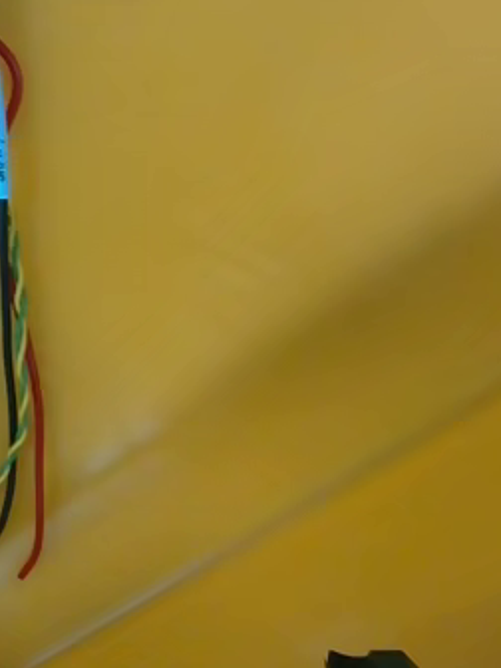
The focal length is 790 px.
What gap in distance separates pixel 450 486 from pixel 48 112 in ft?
0.367

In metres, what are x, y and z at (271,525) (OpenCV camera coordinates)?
(0.005, 0.046, 0.192)

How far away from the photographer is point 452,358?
177mm

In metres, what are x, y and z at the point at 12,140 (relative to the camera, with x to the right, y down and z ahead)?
(-0.045, -0.037, 0.143)

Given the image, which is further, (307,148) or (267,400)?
(267,400)

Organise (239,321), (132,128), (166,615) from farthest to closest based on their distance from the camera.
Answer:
(166,615)
(239,321)
(132,128)

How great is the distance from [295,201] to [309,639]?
0.292ft

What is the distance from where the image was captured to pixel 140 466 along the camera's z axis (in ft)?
0.591

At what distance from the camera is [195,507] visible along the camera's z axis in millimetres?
188

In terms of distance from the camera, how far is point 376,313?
0.557ft

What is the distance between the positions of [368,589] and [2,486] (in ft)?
0.273

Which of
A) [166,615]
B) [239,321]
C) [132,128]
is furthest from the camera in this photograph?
[166,615]

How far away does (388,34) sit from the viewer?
0.144 m

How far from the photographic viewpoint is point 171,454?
0.180 meters

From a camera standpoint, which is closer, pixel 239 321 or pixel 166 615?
pixel 239 321

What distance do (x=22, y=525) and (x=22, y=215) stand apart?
0.255 ft

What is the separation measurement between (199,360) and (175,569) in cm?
5.8

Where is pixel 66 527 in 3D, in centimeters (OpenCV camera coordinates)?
(-4.4, 4.6, 18.6)

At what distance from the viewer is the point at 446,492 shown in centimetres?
17.2

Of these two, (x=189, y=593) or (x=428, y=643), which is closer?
(x=428, y=643)

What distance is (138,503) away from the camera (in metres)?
0.185

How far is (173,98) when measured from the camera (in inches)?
5.65

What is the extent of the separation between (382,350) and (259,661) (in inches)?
2.77
